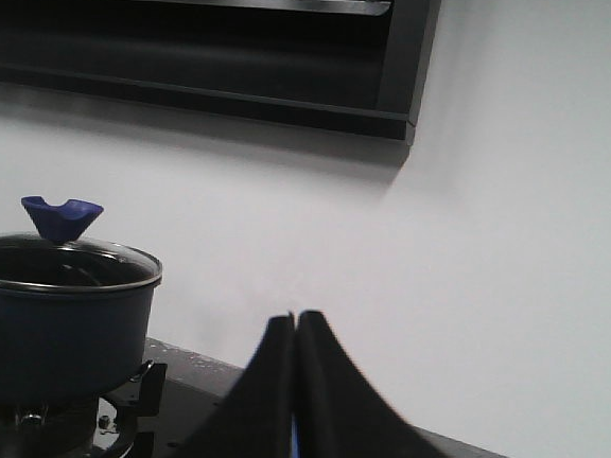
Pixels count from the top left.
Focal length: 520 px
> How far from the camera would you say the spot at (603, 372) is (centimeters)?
53.5 centimeters
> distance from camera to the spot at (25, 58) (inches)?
27.9 inches
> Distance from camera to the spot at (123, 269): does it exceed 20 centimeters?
Yes
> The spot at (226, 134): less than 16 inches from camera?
No
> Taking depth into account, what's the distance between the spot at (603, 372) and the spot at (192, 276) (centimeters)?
47.8 centimeters
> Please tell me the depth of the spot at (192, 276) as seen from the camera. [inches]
26.9 inches
